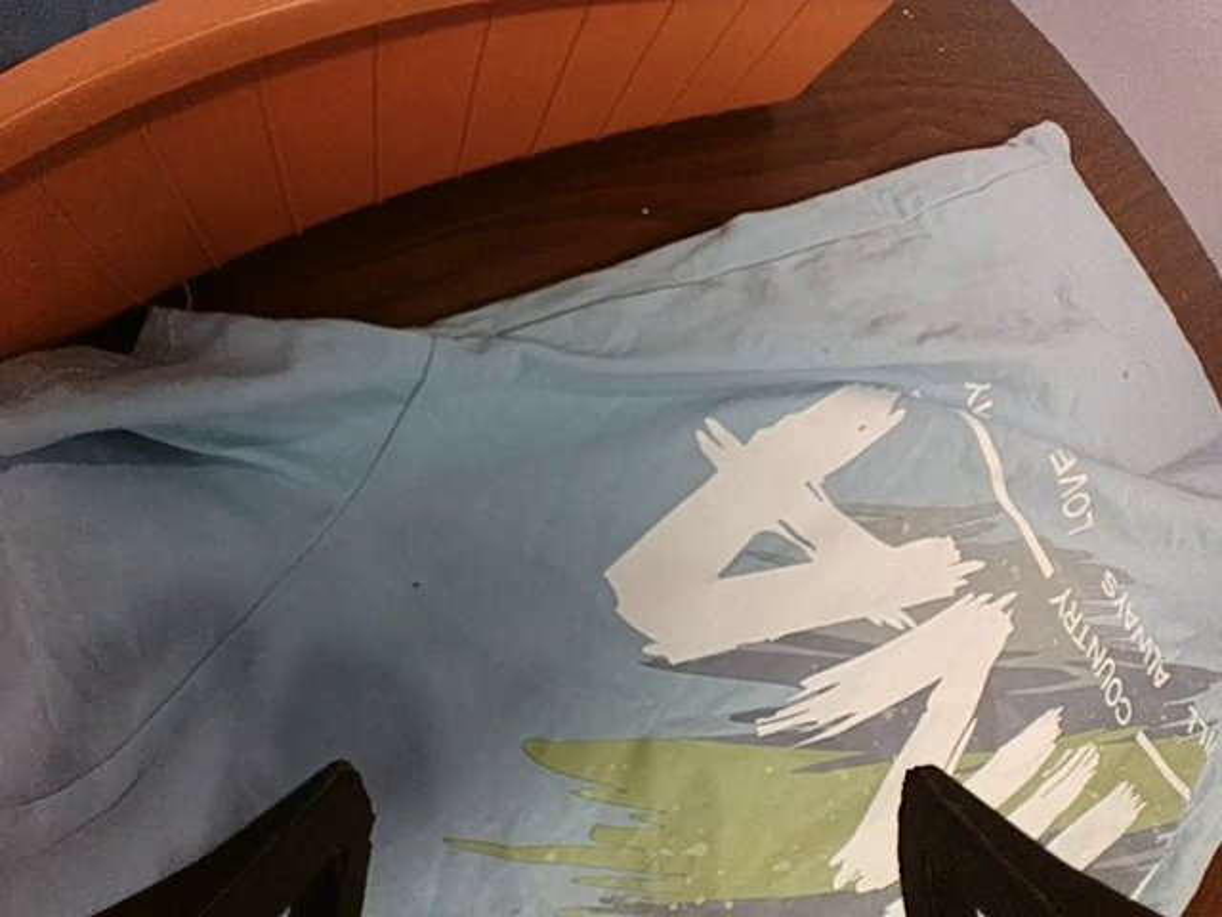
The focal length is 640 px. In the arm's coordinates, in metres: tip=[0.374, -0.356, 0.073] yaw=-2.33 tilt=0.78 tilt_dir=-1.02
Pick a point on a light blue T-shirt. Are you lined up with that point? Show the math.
Light blue T-shirt: at (766, 516)
Going straight down, the gripper lands at: (574, 765)
Offset right in the picture ≈ 0.054 m
Offset up in the picture ≈ 0.068 m
Picture right, in the arm's axes = (cos(yaw), sin(yaw)) = (cos(-2.33), sin(-2.33)) = (-0.688, -0.725)
Picture up, in the arm's axes = (-sin(yaw), cos(yaw)) = (0.725, -0.688)
Move = offset right × picture right + offset up × picture up = 0.054 × (-0.688, -0.725) + 0.068 × (0.725, -0.688) = (0.012, -0.086) m
New position = tip + move = (0.374, -0.356) + (0.012, -0.086) = (0.386, -0.442) m
Distance to move = √(0.012² + (-0.086)²) = 0.087 m
Lined up (within 0.02 m)? 0.087 ≥ 0.02, so no
